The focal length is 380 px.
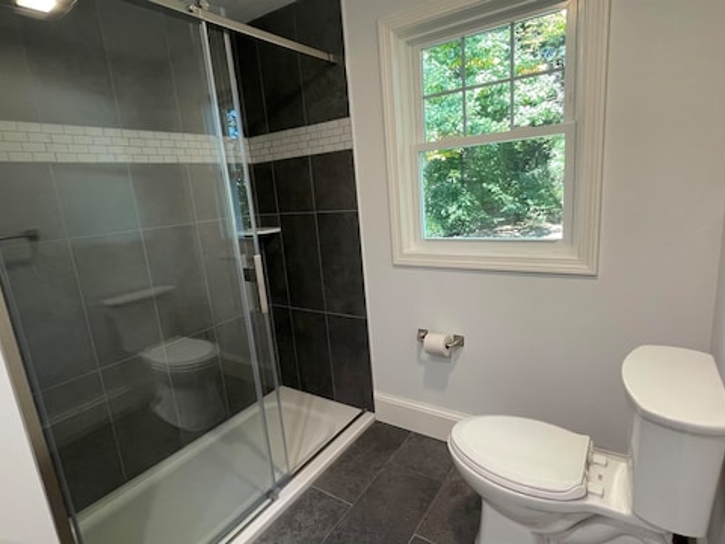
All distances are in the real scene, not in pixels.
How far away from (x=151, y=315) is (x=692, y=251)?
2.19 metres

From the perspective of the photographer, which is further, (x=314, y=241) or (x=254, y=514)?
(x=314, y=241)

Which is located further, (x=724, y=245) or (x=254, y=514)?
(x=254, y=514)

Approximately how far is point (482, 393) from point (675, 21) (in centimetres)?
158

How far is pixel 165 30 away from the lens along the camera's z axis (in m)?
1.52

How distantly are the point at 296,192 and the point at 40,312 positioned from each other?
128 cm

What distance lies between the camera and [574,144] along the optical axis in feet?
4.74

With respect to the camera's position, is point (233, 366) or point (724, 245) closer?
point (724, 245)

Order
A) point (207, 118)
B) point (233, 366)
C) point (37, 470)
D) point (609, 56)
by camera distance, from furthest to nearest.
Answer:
point (233, 366) → point (207, 118) → point (609, 56) → point (37, 470)

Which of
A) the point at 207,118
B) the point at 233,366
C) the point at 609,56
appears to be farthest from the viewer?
the point at 233,366

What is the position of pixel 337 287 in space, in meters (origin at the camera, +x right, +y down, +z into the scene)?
(-0.14, 0.09, 2.19)

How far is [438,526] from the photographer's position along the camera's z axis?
4.84 feet

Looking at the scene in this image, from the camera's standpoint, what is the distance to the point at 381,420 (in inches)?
86.2

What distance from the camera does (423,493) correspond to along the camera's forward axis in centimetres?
164

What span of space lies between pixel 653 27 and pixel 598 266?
807mm

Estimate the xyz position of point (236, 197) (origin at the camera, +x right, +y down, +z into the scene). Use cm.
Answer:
(-54, -32, 163)

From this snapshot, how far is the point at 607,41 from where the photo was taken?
4.16 feet

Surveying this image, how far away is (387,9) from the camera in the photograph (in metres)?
1.67

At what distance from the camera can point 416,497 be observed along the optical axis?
162 cm

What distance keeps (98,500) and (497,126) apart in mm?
2260

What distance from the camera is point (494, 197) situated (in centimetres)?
169

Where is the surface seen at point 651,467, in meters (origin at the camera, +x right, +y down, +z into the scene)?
(0.74, 0.50, 0.94)

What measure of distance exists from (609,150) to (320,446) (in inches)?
74.3
